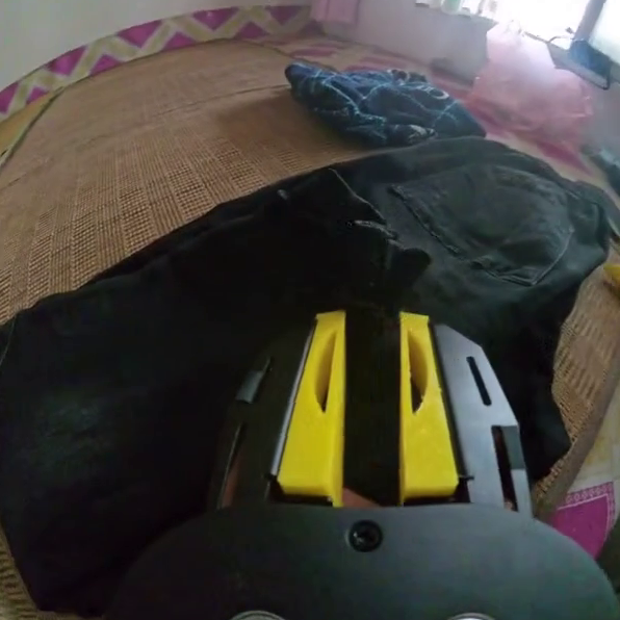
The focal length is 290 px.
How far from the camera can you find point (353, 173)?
0.273 meters

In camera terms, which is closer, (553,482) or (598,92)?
(553,482)

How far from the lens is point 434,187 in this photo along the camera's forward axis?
27.2 cm

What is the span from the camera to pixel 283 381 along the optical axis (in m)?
0.092

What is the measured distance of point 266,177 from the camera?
0.307 meters

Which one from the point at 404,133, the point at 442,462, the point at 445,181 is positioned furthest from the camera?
the point at 404,133

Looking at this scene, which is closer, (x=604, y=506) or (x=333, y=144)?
(x=604, y=506)

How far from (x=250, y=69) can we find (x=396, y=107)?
1.788 ft

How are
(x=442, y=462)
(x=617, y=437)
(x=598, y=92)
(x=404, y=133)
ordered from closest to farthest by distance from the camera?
(x=442, y=462)
(x=617, y=437)
(x=404, y=133)
(x=598, y=92)

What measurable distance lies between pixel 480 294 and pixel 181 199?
29.7 cm

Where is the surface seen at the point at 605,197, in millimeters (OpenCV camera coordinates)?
(602, -246, 377)

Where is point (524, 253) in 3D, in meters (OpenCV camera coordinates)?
(0.189, -0.052, 0.213)

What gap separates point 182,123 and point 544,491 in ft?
2.078

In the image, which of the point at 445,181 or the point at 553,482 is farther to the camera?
the point at 445,181

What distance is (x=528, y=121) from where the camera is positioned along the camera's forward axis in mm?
495

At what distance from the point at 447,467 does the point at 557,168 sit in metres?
0.695

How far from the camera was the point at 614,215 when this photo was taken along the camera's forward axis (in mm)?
336

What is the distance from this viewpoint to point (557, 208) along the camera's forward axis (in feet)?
0.841

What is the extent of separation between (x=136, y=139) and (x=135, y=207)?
0.213m

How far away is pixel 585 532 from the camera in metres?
0.107

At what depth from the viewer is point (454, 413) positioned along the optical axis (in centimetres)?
7.2

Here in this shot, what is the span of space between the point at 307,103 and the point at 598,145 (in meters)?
0.860

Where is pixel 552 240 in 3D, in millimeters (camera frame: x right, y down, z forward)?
(235, -70, 219)
